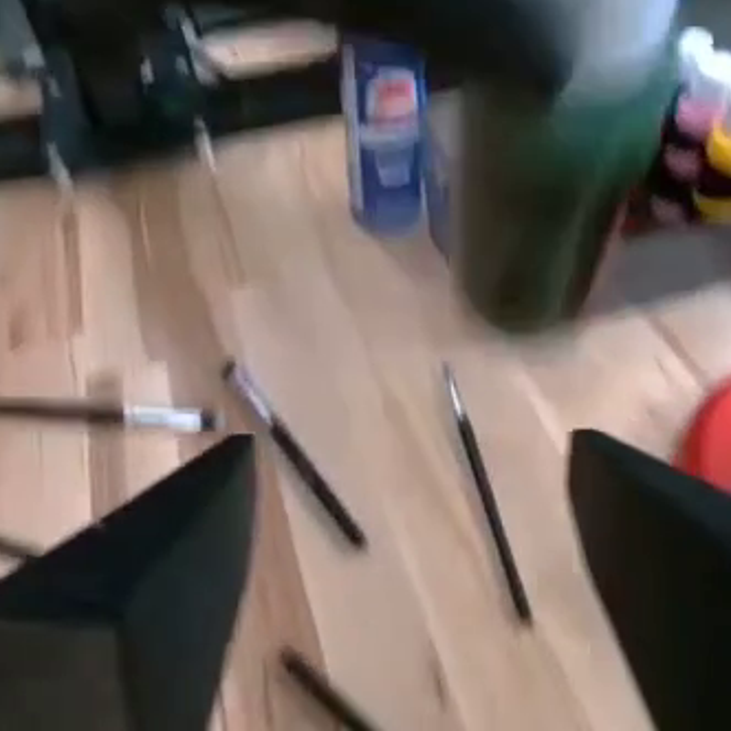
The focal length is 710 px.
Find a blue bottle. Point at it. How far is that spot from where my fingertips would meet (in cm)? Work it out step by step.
Where the fingertips would meet: at (427, 457), depth ≈ 10.9 cm
Blue bottle: at (384, 82), depth ≈ 40.0 cm
Forward = object depth - fingertip depth = 40.0 - 10.9 = 29.1 cm
Right of the fingertips ≈ 0.4 cm
Down from the fingertips ≈ -16.1 cm
Distance = √(forward² + right² + down²) = √(29.1² + 0.4² + (-16.1)²) = 33.3 cm
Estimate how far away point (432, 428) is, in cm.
36.2
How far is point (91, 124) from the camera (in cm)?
54.3
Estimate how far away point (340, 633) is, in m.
0.29
